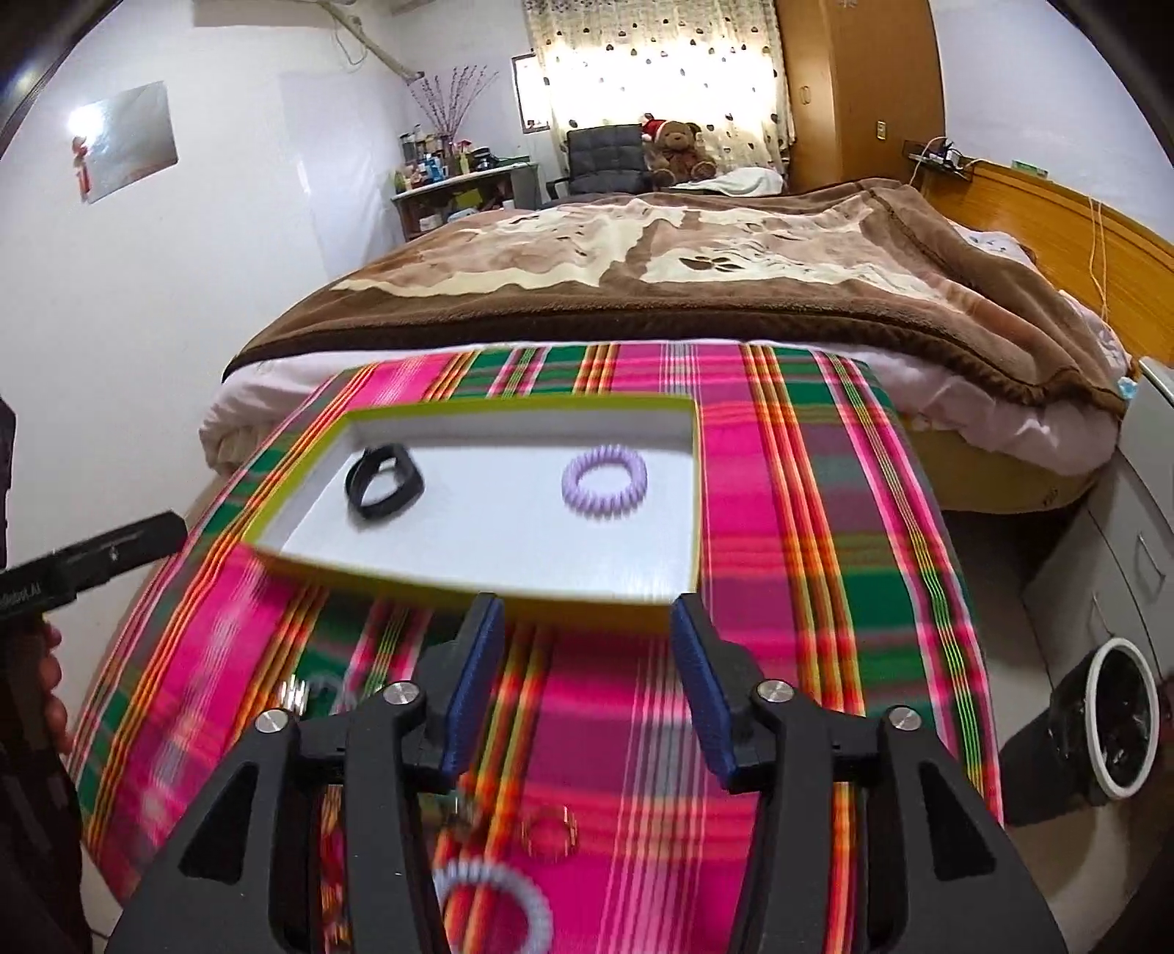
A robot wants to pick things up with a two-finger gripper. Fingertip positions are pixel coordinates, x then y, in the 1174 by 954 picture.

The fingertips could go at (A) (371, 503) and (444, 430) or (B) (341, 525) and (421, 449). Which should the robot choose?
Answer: B

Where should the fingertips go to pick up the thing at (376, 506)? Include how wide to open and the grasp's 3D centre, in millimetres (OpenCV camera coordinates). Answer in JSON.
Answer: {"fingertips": [[338, 511], [428, 458]], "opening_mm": 75, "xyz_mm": [-139, -6, 293]}

